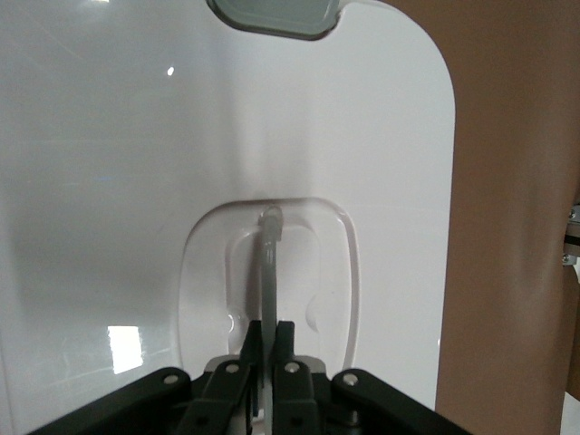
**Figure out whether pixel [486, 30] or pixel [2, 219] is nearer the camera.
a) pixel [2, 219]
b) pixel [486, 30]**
a

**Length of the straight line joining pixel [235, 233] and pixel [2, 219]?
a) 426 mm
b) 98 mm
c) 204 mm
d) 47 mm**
b

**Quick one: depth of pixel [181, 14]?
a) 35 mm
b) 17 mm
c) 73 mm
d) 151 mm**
d

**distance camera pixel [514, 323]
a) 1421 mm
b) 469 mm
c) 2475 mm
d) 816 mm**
b

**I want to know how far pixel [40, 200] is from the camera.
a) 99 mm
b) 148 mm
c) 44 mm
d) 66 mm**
b

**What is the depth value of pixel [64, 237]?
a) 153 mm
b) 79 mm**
a

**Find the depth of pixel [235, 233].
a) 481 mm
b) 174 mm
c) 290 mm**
b

